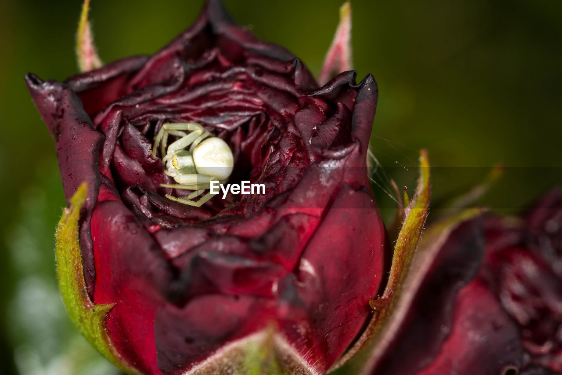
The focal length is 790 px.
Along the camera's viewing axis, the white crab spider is 89 millimetres out.
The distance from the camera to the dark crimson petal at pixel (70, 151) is 83 millimetres.
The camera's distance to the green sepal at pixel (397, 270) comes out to 85 millimetres.
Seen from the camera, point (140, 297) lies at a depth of 77 millimetres.
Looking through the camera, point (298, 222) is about 76 millimetres away.
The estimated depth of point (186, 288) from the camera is 72 millimetres.
